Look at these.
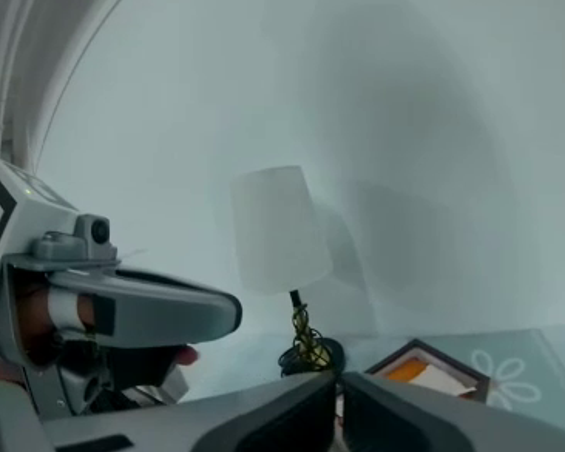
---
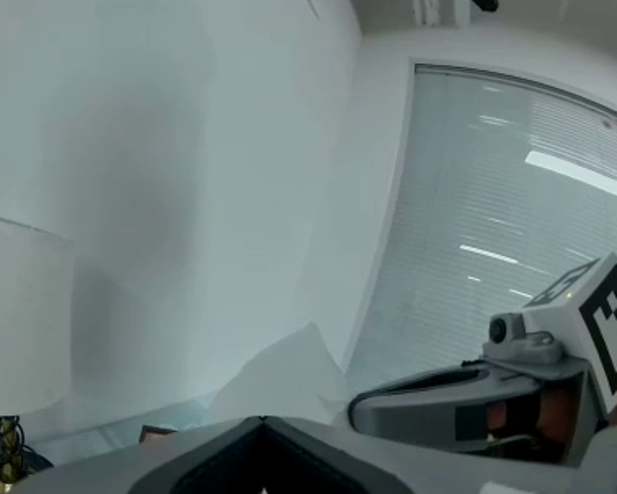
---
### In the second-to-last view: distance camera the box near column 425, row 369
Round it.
Maybe 0.22m.

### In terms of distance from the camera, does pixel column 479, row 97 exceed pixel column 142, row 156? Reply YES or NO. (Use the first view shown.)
NO.

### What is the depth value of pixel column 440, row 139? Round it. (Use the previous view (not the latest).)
I'd estimate 0.32m.

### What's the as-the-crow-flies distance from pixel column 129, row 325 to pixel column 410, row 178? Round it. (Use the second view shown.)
Close to 1.10m.

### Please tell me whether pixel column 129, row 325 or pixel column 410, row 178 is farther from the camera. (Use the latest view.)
I think pixel column 410, row 178.

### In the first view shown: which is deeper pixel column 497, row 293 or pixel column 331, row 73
Probably pixel column 331, row 73.

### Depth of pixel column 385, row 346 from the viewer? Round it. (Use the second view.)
The depth is 0.87m.

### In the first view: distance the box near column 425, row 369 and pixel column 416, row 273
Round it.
Roughly 0.20m.

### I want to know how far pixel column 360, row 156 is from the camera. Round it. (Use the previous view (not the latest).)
0.40m.

